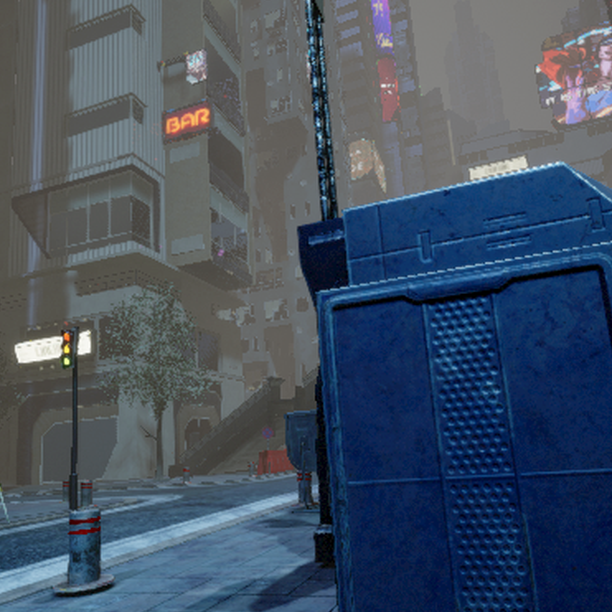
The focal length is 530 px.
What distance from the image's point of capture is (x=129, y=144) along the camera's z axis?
31.2 metres

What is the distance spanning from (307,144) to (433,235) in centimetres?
5109

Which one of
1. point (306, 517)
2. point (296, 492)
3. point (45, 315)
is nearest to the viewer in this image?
point (306, 517)

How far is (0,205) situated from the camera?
3388 cm

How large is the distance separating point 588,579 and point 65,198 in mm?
35562

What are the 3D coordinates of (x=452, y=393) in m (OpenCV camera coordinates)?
(0.57, 0.34, 2.00)

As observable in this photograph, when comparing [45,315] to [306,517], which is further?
[45,315]

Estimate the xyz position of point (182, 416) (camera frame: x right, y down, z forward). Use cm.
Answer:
(-723, 657, 3079)

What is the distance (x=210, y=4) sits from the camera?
3736cm

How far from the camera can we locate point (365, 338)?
2.18 meters

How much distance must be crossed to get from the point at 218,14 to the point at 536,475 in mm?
43227

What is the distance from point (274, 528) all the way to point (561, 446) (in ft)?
17.8

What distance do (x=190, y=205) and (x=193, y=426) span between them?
1335 centimetres

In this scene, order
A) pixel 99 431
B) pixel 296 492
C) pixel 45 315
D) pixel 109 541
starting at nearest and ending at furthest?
pixel 109 541, pixel 296 492, pixel 99 431, pixel 45 315

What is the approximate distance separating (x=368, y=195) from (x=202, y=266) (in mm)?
50111

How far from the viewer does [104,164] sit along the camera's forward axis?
31496 millimetres

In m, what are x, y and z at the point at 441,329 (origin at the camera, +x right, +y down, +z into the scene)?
(0.54, 0.10, 2.07)

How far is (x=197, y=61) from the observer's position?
114 feet

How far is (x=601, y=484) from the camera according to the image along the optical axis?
1756 mm

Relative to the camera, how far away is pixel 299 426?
25.9 ft

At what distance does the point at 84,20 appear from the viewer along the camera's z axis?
34.7 meters

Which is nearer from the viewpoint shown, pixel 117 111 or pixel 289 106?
pixel 117 111

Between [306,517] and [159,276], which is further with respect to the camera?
[159,276]
